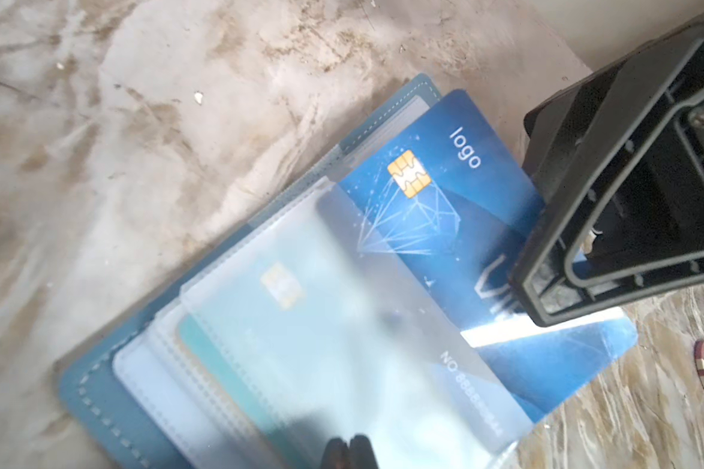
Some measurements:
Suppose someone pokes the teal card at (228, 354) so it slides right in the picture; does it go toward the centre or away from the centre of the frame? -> Toward the centre.
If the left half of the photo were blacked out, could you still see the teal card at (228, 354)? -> No.
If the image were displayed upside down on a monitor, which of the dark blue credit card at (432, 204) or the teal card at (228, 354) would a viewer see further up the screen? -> The teal card.
